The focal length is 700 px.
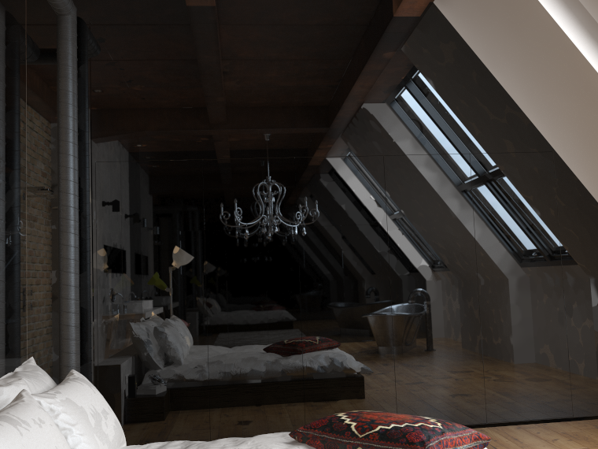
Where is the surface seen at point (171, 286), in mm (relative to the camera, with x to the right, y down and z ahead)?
(-889, 432, 4945)

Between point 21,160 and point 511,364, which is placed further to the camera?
point 511,364

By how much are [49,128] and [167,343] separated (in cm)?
172

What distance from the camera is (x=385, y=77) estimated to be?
204 inches

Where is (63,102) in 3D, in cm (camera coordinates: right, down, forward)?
(-158, -82, 474)

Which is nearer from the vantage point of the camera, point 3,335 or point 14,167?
point 3,335

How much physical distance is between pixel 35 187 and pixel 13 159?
1.14 meters

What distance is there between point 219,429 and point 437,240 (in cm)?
205

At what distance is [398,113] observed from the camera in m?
5.18

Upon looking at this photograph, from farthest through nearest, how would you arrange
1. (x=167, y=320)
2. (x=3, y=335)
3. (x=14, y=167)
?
(x=167, y=320), (x=14, y=167), (x=3, y=335)

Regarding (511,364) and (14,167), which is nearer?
(14,167)

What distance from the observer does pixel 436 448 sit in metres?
2.63

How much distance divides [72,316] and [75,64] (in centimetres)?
170

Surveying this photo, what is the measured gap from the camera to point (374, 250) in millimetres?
5084

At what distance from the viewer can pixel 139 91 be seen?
5036 millimetres

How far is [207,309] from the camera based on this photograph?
495 cm

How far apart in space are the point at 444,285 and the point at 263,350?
1.40 meters

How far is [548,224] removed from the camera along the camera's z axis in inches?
205

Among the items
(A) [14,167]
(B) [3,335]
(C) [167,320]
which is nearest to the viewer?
(B) [3,335]

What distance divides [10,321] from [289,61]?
265 cm

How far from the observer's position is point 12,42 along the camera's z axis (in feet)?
12.7

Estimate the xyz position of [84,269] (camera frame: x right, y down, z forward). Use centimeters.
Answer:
(-148, 31, 491)

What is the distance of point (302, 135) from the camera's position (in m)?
5.11
